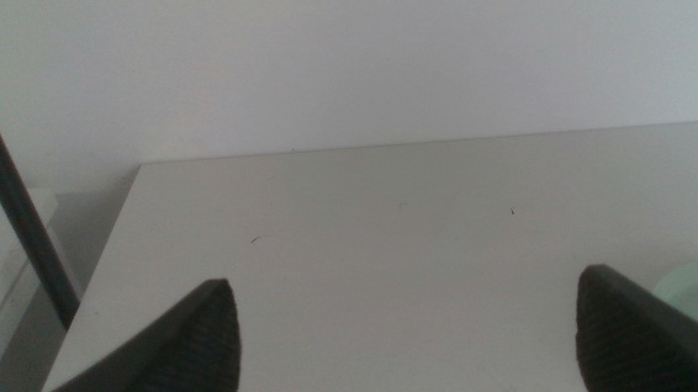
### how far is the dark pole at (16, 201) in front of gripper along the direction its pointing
27.6cm

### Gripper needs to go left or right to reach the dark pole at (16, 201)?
Left

